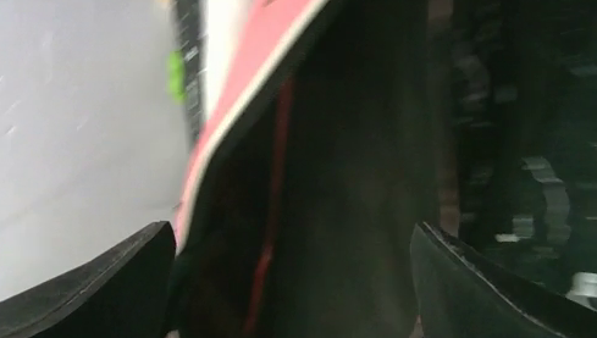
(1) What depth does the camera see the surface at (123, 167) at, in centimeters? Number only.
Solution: 74.5
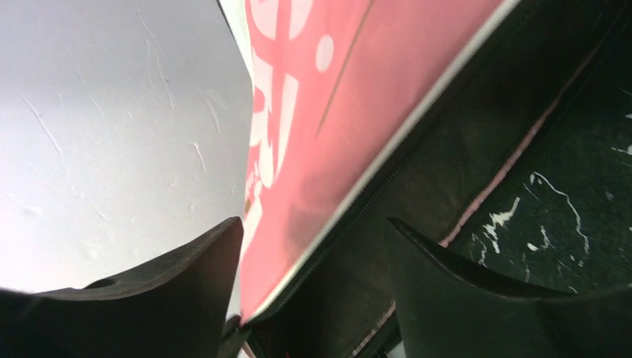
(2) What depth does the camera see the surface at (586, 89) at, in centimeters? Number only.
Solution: 14.0
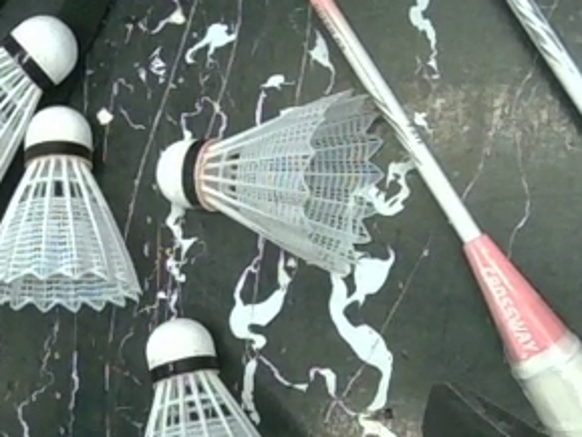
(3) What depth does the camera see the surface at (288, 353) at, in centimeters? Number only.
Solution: 34.1
